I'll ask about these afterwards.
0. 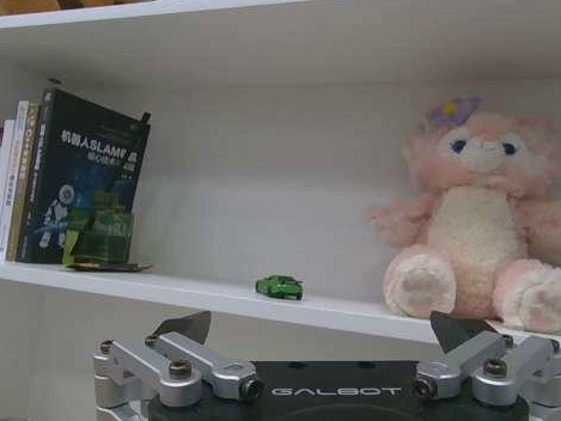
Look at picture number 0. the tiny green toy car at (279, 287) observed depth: 51.6 centimetres
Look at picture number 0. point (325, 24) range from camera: 54.4 centimetres
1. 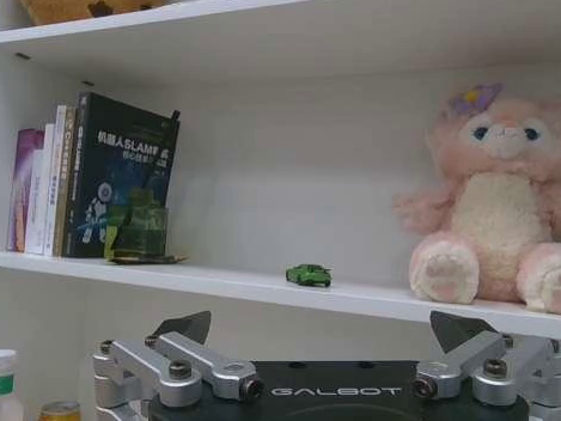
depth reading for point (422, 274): 46.5 centimetres
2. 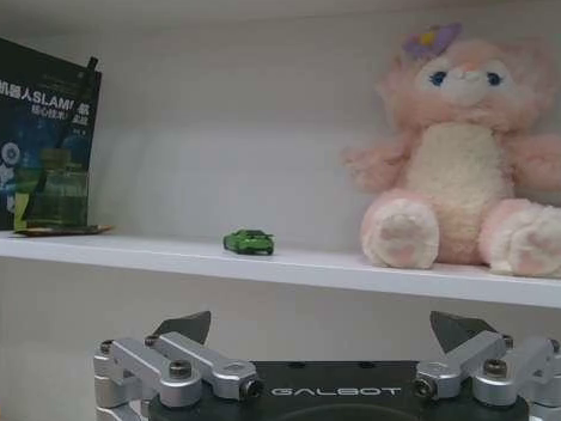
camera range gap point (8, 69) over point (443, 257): 16.8 centimetres
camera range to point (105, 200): 76.2 centimetres
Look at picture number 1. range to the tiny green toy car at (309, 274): 54.0 centimetres
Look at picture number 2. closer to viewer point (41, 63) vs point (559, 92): point (559, 92)
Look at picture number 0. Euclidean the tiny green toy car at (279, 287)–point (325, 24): 30.7 centimetres
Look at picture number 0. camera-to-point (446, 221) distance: 52.3 centimetres
